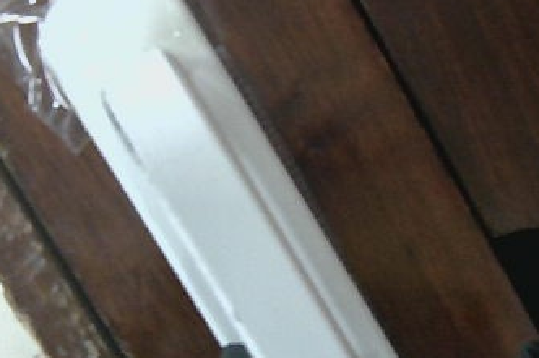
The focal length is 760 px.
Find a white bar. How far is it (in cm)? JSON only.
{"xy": [138, 72], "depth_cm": 13.7}
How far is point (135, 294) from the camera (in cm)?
15.8
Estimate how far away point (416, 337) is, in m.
0.165
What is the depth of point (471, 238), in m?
0.166
